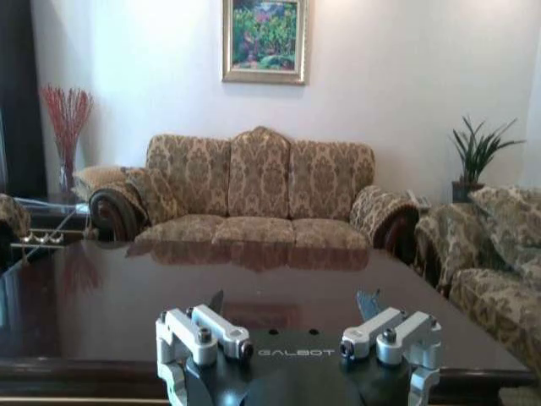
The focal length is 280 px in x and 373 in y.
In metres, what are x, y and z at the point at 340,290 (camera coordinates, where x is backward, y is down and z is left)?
(-1.088, 0.248, -0.269)

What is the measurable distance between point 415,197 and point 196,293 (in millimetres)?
2229

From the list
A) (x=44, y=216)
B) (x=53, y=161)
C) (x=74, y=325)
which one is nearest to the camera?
(x=74, y=325)

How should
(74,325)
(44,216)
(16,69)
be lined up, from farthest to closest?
(16,69)
(44,216)
(74,325)

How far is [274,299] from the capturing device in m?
1.004

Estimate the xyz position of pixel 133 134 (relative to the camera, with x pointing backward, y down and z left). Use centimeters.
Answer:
(-277.2, -54.5, 140.3)

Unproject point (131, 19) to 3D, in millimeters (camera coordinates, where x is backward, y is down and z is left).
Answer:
(-2647, -1355, 1359)

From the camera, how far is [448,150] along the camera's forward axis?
2.765 meters

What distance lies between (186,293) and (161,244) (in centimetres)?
58.4

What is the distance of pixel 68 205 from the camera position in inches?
85.83

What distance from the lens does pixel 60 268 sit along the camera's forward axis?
1158 mm

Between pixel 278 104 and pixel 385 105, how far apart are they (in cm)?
105.6

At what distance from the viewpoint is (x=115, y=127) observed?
108.83 inches

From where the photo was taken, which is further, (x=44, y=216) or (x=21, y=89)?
(x=21, y=89)

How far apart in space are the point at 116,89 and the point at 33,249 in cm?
135.5

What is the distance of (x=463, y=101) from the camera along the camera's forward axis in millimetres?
2712

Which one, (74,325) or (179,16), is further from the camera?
(179,16)

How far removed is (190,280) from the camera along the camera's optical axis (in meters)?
1.119

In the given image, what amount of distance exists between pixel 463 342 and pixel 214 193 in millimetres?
2014

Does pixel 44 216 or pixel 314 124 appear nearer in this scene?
pixel 44 216

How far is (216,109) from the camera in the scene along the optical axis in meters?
2.745

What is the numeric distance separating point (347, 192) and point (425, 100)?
1129 millimetres

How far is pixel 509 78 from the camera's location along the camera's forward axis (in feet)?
8.818
